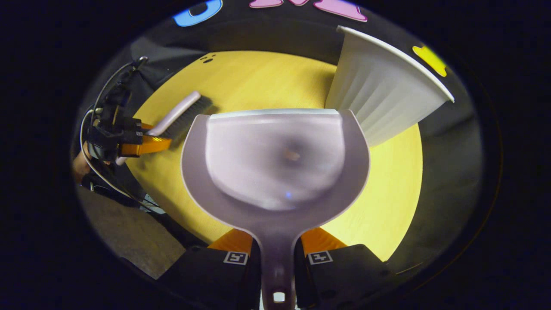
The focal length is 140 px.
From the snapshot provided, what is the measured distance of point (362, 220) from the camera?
0.227 meters

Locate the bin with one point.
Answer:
[383,94]

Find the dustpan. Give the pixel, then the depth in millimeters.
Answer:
(275, 164), 180 millimeters

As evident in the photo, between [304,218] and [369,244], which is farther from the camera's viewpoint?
[369,244]

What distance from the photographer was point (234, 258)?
0.062 m

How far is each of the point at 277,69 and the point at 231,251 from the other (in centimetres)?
51.6

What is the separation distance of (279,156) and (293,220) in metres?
0.092

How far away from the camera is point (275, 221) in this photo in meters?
0.137

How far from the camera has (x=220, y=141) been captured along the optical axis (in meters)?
0.189

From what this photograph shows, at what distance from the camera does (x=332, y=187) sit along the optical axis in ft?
0.545

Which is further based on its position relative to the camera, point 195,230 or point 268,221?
point 195,230

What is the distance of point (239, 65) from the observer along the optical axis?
395 mm

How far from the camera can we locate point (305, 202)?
16.5cm

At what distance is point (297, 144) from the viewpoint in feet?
0.600

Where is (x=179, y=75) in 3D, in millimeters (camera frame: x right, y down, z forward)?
(-462, -450, 408)

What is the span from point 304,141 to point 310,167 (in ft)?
0.135

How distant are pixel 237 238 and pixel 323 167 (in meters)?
0.140

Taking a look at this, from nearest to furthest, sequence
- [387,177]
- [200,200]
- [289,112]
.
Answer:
1. [200,200]
2. [289,112]
3. [387,177]

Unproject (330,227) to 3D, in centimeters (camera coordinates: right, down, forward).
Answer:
(10.8, 15.6, 22.5)
